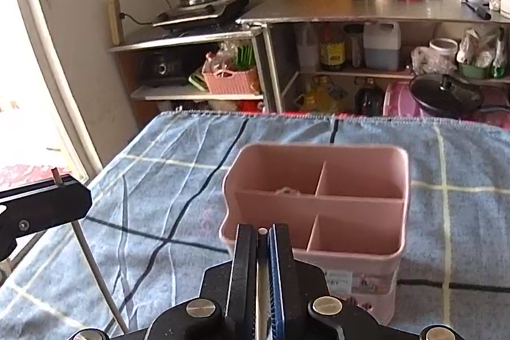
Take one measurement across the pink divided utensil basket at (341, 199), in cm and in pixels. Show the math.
Actual size ~ 15.1 cm
Opposite edges: (223, 221), (405, 236)
Apparent size = sqrt((405 - 223)**2 + (236 - 221)**2) = 183 px
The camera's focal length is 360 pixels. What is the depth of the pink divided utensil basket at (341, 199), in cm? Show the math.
Depth = focal length * actual size / apparent size = 360 * 15.1 / 183 = 29.7 cm
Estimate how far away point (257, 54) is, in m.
1.307
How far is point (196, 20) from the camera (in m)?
1.336
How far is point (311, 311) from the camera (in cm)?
7.5
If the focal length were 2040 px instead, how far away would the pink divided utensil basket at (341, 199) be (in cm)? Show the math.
Depth = focal length * actual size / apparent size = 2040 * 15.1 / 183 = 168.3 cm
